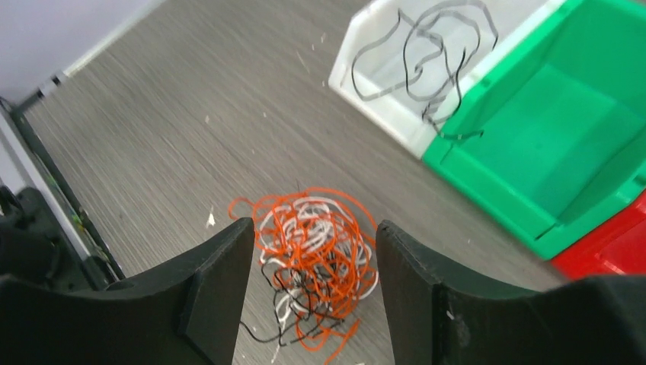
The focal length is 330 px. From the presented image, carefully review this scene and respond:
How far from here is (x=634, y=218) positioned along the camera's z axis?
197mm

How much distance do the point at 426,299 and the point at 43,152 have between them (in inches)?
19.81

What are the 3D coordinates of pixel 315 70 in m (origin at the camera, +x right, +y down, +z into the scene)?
(-0.005, -0.133, 0.375)

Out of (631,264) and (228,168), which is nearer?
(631,264)

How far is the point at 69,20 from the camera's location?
0.486 meters

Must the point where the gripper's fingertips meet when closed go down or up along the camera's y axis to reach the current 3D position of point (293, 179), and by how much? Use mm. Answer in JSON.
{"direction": "up", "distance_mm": 25}

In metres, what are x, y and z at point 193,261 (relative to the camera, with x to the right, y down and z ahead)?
(-0.036, 0.021, 0.093)

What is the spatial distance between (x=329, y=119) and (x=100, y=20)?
436 millimetres

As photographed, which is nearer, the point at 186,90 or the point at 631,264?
the point at 631,264

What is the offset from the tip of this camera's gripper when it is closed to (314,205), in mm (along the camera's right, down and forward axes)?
(-1, -2, 127)

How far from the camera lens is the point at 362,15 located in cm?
28.9

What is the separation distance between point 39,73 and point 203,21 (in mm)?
285

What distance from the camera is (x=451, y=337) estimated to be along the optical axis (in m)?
0.066

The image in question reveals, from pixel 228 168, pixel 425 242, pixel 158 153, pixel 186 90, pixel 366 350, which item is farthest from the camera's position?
pixel 186 90

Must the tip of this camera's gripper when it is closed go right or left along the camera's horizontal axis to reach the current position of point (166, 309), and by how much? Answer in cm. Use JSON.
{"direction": "left", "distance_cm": 2.8}

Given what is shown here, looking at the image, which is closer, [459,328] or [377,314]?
[459,328]

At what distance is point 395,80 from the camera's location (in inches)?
13.74

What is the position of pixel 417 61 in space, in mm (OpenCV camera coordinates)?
(105, -134, 352)

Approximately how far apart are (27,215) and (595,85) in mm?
597

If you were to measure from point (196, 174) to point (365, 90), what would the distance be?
7.76 inches

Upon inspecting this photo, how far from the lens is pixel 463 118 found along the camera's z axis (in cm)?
24.7

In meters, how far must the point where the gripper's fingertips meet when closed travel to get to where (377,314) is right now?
0.159

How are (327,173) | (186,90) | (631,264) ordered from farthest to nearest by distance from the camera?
1. (186,90)
2. (327,173)
3. (631,264)

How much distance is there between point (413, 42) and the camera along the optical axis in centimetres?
36.2

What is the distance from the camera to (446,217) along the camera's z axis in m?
0.290

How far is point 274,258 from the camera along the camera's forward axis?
283 mm

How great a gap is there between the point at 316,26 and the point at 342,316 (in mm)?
330
